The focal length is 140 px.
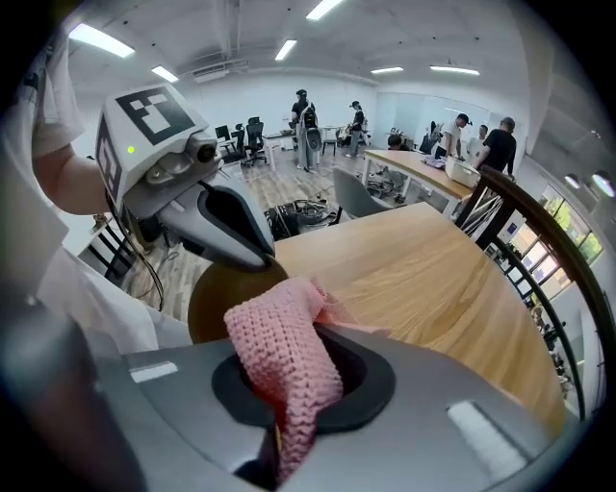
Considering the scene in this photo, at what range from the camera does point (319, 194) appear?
2.28 metres

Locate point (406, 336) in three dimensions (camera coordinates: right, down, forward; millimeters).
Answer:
(191, 169, 223)

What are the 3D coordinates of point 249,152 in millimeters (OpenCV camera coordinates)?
(-1748, -2956, 3766)

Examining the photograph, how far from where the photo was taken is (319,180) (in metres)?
2.67

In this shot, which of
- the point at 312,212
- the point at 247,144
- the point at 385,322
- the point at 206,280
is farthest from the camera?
the point at 247,144

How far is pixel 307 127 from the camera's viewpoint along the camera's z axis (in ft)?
7.76

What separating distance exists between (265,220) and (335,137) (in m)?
5.21

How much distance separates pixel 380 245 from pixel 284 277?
340 mm

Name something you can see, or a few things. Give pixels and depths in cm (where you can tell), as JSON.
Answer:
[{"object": "cloth", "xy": [286, 357]}, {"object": "bowl", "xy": [222, 300], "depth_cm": 14.7}]

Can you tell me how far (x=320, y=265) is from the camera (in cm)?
34.7

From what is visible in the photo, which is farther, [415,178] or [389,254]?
[415,178]

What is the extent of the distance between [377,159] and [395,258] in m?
1.27

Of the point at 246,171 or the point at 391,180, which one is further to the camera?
the point at 246,171

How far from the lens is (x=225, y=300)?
14.8 centimetres

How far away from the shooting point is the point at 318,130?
2399mm

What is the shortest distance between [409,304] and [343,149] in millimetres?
5584

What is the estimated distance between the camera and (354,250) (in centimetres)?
37.5

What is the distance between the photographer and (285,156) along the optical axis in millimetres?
4041
